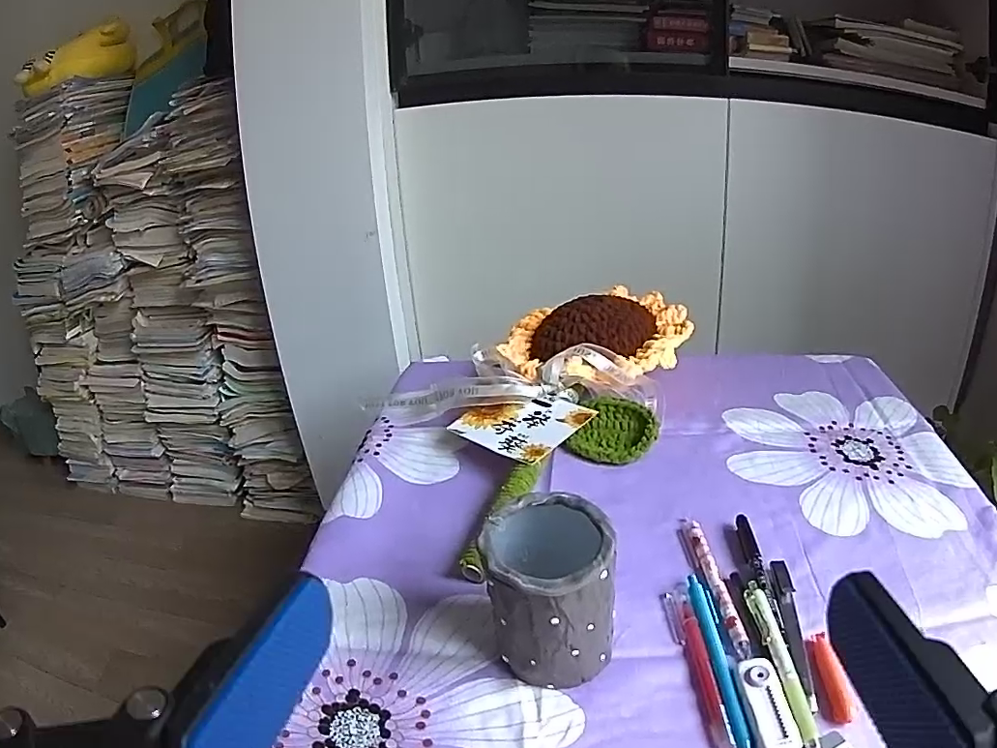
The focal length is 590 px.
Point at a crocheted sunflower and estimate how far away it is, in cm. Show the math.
Position in the image: (639, 328)
Edges: (508, 337), (692, 324)
Size in pixels = √((692 − 508)² + (337 − 324)²) = 184 px
Physical size ≈ 20.4 cm
Distance from the camera = focal length × physical size / size in pixels = 590 × 20.4 / 184 = 65.4 cm
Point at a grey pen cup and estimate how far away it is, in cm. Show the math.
Position in the image: (547, 546)
Edges: (488, 590), (613, 590)
Size in pixels = 613 − 488 = 125 px
Physical size ≈ 6.4 cm
Distance from the camera = focal length × physical size / size in pixels = 590 × 6.4 / 125 = 30.2 cm
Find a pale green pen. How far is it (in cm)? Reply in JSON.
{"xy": [757, 603], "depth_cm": 35.9}
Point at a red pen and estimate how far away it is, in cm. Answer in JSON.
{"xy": [698, 660], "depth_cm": 33.2}
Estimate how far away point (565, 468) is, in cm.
51.4
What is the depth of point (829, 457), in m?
0.523
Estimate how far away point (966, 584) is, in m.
0.369
